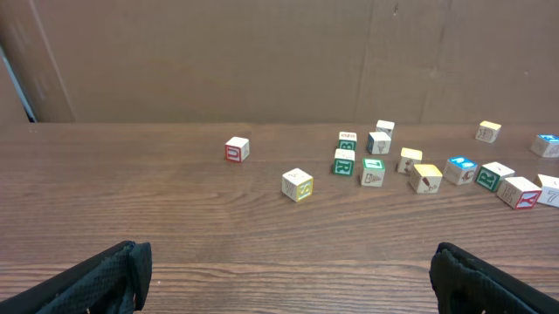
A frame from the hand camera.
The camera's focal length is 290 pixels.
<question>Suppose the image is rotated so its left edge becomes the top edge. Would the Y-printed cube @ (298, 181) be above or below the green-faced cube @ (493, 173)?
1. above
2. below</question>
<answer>1.</answer>
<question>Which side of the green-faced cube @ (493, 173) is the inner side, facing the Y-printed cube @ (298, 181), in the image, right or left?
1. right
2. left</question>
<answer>2.</answer>
